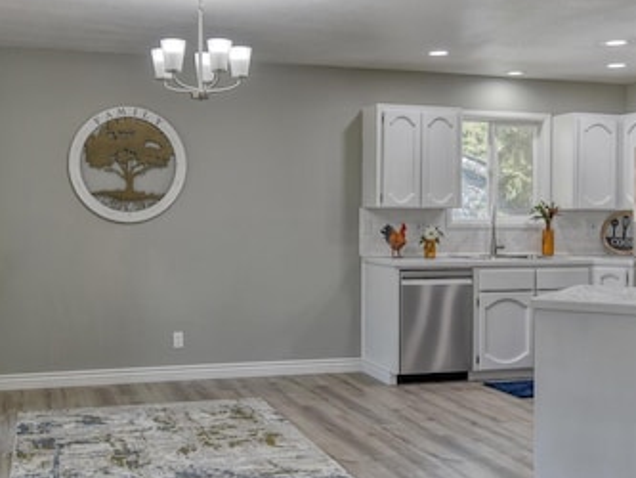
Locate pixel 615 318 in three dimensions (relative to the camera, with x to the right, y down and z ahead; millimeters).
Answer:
(1154, 306, 3484)

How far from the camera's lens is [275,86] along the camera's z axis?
677 cm

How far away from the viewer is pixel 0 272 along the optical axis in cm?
612

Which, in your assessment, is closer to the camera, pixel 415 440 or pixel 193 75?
pixel 415 440

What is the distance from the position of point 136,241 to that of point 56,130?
38.0 inches

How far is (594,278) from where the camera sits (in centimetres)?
700

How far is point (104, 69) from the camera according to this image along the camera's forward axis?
6304mm

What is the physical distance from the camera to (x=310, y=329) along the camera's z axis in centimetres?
692

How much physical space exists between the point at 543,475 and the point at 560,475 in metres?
0.07

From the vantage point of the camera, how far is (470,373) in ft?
22.0

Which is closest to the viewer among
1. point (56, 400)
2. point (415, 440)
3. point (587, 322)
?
point (587, 322)

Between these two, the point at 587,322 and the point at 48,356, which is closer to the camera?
the point at 587,322

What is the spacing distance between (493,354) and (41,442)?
3.43m

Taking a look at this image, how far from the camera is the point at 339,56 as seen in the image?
647cm

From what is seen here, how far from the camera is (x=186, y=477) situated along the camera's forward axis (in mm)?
4193

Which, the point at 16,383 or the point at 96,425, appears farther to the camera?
the point at 16,383

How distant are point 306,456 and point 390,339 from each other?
6.90 ft

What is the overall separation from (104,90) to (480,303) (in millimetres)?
3161

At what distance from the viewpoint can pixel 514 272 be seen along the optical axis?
677 centimetres

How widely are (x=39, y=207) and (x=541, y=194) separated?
407 cm

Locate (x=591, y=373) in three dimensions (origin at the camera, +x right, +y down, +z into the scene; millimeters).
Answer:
(1079, 531, 3558)

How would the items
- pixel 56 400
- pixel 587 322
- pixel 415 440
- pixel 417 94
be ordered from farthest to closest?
pixel 417 94 > pixel 56 400 > pixel 415 440 > pixel 587 322

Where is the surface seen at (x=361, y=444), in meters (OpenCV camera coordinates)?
(0.24, 1.11, 4.84)
